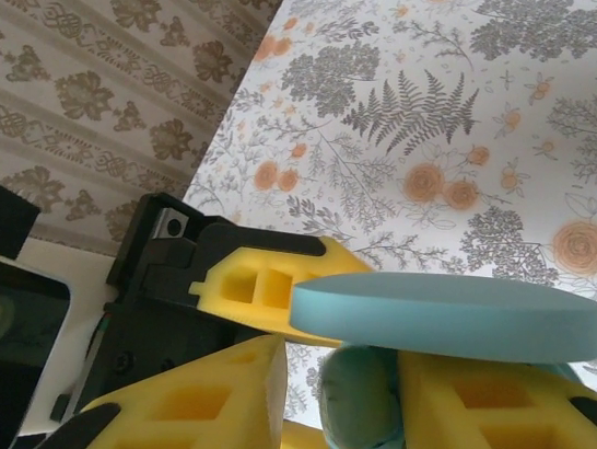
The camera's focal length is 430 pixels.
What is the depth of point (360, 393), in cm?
8.8
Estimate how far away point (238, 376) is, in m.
0.072
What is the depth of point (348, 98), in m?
0.509
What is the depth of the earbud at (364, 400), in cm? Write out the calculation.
True size ≈ 1.7 cm
Endpoints: (319, 403), (398, 398)
Apparent size = √((398 - 319)² + (403 - 398)²) = 79 px
Distance = focal length × true size / apparent size = 430 × 1.7 / 79 = 9.3 cm
